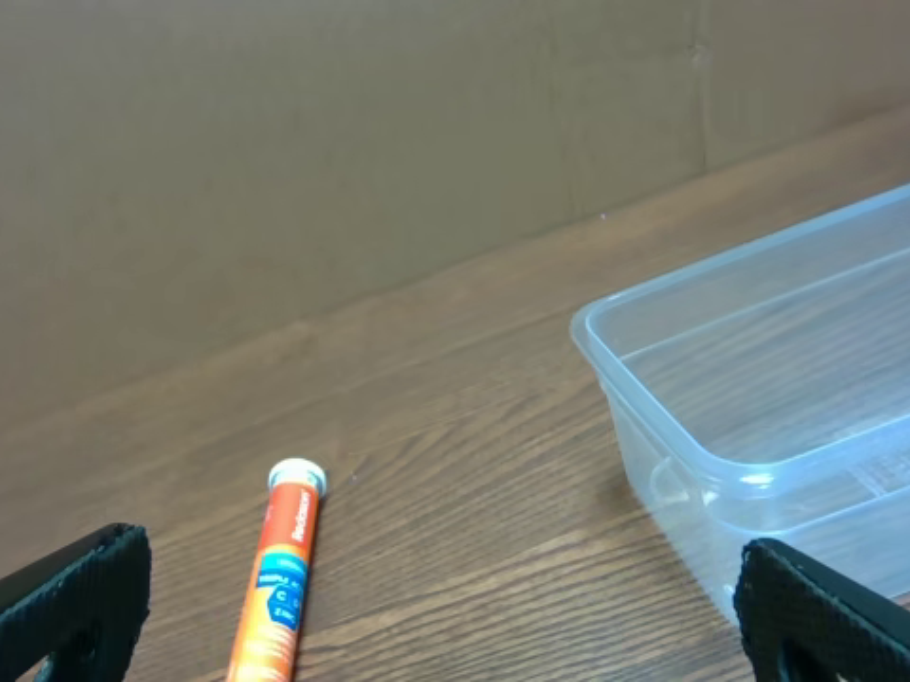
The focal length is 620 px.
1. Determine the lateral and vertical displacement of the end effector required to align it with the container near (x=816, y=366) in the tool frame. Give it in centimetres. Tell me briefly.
Shift 21 cm to the right and 9 cm down.
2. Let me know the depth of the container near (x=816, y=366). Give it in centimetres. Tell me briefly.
Depth: 34 cm.
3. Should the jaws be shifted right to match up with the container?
yep
